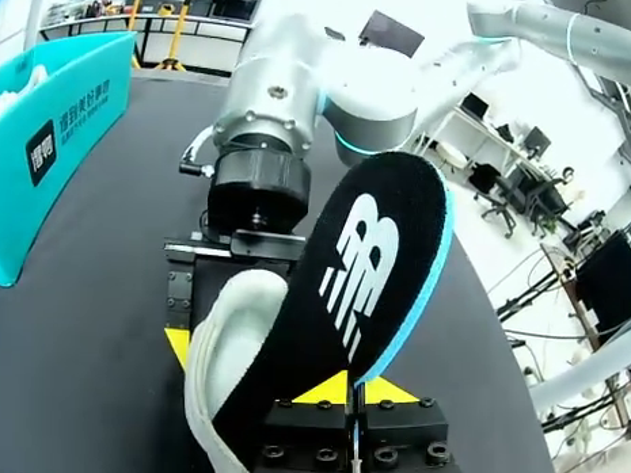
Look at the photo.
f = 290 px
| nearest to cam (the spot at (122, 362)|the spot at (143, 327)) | the spot at (122, 362) |
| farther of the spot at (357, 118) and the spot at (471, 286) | the spot at (471, 286) |
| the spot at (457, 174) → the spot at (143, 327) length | 3793 mm |
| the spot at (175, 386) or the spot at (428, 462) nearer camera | the spot at (428, 462) |
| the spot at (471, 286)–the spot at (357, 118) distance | 338 mm |
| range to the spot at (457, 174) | 3326 mm |
